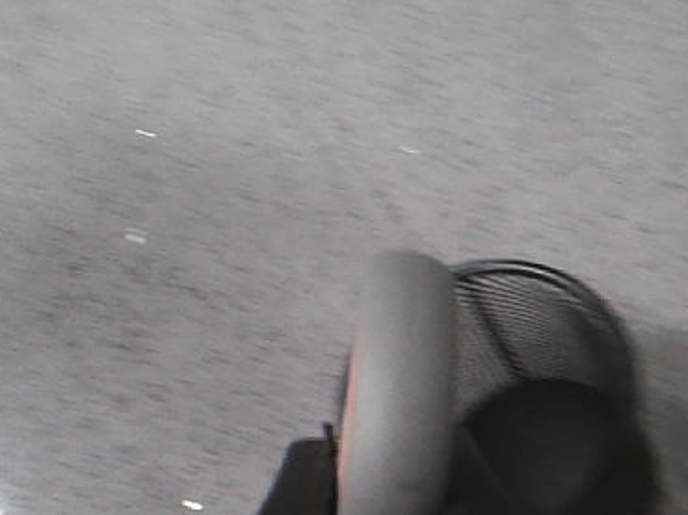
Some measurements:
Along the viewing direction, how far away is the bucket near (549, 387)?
34.4 centimeters
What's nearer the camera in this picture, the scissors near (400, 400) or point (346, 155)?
the scissors near (400, 400)
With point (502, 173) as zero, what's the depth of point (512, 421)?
-6.8 centimeters
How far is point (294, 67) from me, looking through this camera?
49.4 centimeters
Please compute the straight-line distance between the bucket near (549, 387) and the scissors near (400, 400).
27.0 centimeters
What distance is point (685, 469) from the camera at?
32.1 centimeters
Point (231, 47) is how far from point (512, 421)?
28.3 centimeters
